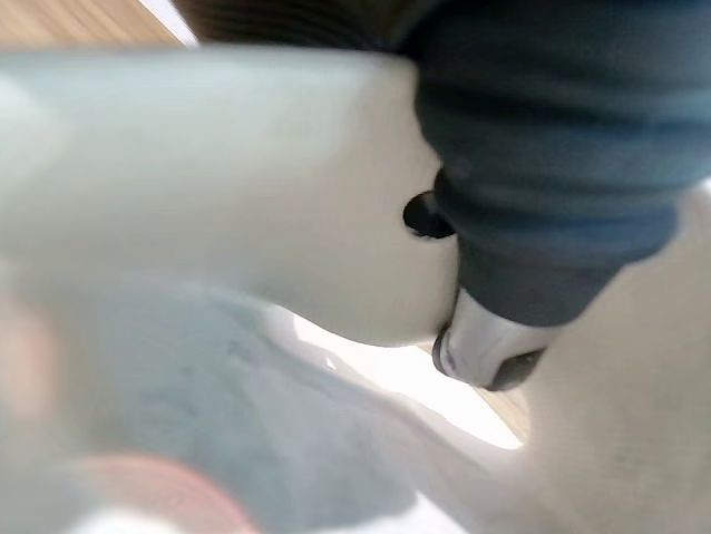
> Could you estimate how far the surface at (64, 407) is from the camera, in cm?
8.7 cm
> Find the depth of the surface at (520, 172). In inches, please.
1.7 in
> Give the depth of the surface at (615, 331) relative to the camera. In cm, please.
6.3 cm
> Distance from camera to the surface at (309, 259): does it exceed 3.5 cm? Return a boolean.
True
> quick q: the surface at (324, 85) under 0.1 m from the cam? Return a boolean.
True
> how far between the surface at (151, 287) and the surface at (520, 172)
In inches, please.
3.1 in
